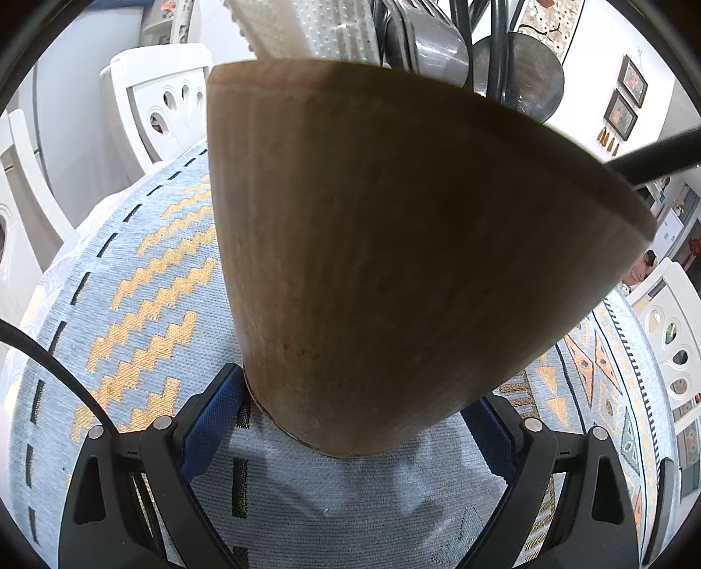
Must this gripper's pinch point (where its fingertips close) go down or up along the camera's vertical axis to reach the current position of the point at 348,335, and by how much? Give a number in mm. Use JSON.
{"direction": "up", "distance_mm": 27}

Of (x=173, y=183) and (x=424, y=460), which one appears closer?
(x=424, y=460)

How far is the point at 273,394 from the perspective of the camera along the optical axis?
7.8cm

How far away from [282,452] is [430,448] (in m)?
0.068

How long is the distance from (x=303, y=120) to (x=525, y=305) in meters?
0.045

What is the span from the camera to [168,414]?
8.9 centimetres

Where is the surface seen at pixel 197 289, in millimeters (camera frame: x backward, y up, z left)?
(-137, 3, 85)

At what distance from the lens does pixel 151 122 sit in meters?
0.266

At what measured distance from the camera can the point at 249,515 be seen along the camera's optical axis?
72 millimetres

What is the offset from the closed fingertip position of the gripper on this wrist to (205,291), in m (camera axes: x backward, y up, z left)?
(-0.007, 0.036, 0.080)

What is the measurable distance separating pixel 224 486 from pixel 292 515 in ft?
0.096

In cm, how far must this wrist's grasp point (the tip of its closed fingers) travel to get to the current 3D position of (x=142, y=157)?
37.9

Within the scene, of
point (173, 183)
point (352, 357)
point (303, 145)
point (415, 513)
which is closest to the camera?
point (303, 145)

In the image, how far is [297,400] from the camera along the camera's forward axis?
0.071 meters

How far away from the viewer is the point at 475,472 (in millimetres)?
101

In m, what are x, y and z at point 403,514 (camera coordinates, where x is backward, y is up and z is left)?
(-0.084, -0.094, -0.024)

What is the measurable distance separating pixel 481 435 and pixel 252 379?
3.43 inches

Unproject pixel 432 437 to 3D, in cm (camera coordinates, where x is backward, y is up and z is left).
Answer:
(-11.1, -6.9, -4.1)

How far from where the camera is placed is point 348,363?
0.054 metres

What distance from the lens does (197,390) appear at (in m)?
0.101

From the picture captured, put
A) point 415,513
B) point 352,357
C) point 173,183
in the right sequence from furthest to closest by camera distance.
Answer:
point 173,183, point 415,513, point 352,357

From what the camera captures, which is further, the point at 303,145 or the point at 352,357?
the point at 352,357

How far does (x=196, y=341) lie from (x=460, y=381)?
11.8cm

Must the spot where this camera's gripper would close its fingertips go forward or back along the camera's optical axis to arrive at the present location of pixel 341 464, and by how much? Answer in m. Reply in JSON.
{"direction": "back", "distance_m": 0.034}

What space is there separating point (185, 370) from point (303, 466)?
6.9cm

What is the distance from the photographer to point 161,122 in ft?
0.954

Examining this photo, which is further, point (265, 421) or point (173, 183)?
point (173, 183)
